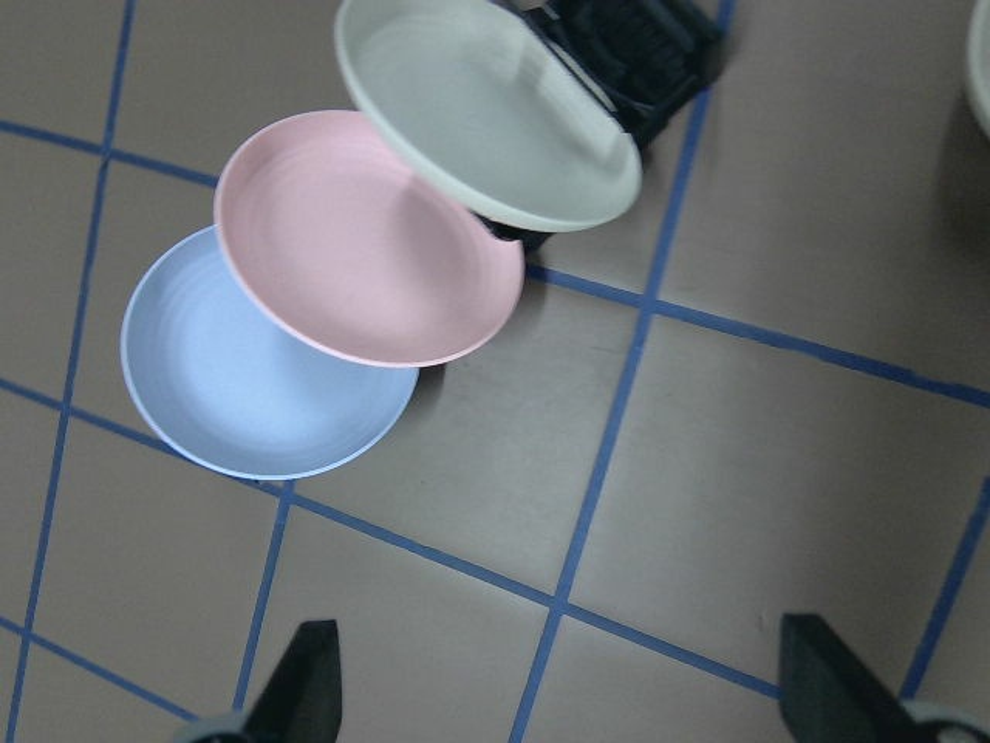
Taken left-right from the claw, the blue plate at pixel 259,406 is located 19.5 cm to the left.
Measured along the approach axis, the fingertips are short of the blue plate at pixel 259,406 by 37.7 cm.
